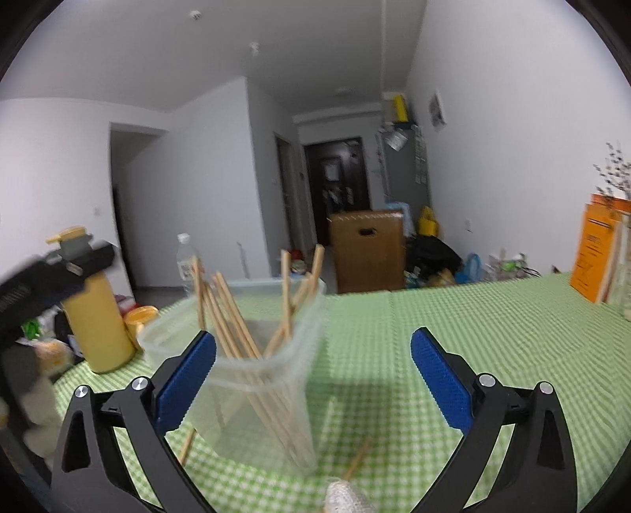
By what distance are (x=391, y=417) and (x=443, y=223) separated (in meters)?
2.431

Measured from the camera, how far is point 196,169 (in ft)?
8.864

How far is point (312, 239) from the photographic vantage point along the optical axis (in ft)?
15.775

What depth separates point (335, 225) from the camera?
1257mm

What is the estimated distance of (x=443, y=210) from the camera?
219.2 cm

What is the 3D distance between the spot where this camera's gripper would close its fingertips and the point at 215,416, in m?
0.133

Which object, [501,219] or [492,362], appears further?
[501,219]

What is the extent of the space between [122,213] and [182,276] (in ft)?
13.163

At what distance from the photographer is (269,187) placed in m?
2.987

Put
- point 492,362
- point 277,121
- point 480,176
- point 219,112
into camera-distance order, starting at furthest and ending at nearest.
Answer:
point 277,121
point 219,112
point 480,176
point 492,362

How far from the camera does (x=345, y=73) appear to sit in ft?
8.180

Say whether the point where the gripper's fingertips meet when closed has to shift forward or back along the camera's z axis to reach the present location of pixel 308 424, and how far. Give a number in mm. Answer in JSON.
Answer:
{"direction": "forward", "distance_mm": 35}

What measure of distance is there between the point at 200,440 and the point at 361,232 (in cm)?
113.9

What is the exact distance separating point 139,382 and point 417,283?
67.71 inches

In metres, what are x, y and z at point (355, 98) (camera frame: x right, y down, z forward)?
(0.706, -2.740, 3.387)

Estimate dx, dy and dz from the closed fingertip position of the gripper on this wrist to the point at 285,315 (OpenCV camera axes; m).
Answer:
(-0.029, 0.016, 0.104)

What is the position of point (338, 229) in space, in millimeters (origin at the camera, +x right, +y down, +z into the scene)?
(129, -165, 1251)

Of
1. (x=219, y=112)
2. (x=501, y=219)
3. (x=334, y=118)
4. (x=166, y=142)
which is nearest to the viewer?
(x=501, y=219)

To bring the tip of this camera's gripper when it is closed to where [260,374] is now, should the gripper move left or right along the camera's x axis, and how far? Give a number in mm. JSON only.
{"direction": "left", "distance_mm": 33}

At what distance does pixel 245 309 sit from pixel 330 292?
2.344 metres

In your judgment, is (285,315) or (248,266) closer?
(285,315)

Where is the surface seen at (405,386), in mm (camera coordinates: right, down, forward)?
(126, 173, 287)

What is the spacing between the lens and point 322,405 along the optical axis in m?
0.219

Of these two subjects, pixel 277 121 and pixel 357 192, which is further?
pixel 357 192

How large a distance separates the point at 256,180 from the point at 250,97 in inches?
43.51

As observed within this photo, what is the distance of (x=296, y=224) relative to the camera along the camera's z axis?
12.994 ft

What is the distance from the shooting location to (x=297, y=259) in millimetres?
3233
